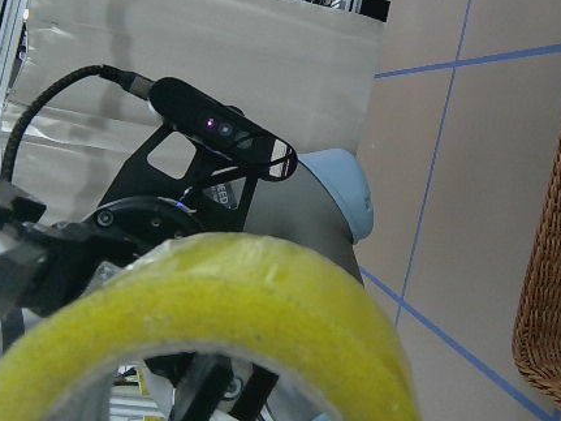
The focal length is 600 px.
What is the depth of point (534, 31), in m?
0.78
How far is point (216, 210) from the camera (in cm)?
36.1
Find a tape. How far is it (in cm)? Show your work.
Pixel: (260, 300)
Edges: (12, 348), (401, 348)
Apparent size = 401 - 12 = 389 px
Actual size: about 8.1 cm
Depth = focal length * actual size / apparent size = 600 * 8.1 / 389 = 12.5 cm
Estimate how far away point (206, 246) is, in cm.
14.2
